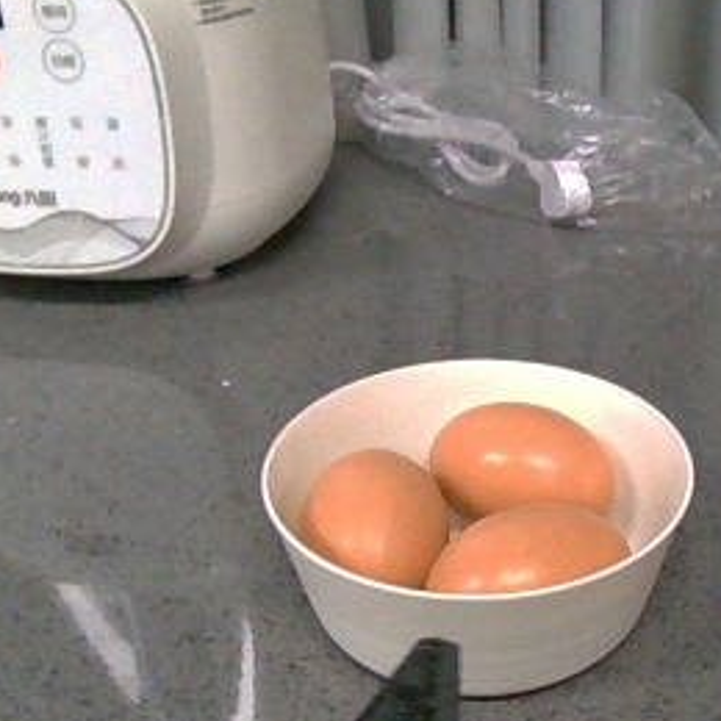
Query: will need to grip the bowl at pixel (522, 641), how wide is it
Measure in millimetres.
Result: ~110 millimetres
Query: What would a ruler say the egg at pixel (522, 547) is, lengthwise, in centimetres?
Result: ~4.8 centimetres
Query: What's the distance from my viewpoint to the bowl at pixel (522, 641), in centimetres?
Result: ~27.5 centimetres
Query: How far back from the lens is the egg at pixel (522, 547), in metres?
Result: ~0.282 metres
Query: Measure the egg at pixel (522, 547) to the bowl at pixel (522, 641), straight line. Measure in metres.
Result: ~0.024 metres
